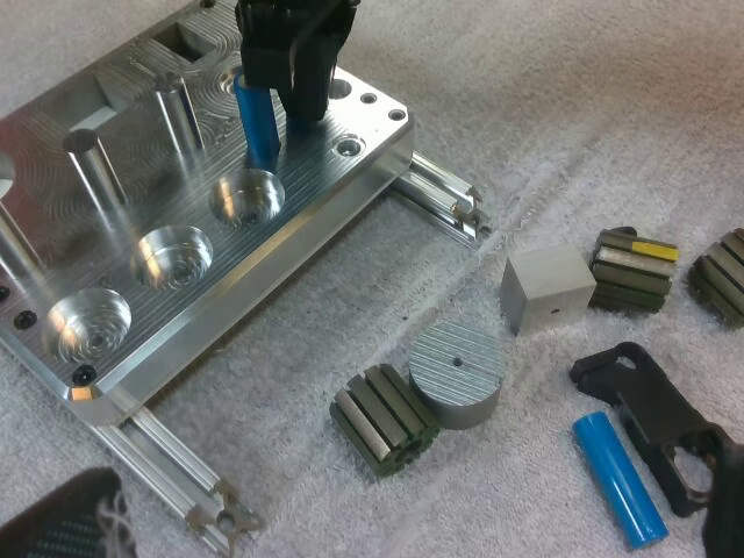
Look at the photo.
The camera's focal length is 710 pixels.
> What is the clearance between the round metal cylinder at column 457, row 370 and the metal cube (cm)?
2.5 centimeters
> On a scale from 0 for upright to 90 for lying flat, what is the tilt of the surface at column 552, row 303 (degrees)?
3°
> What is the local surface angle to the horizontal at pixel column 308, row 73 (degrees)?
78°
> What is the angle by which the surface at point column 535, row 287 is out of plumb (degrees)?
88°
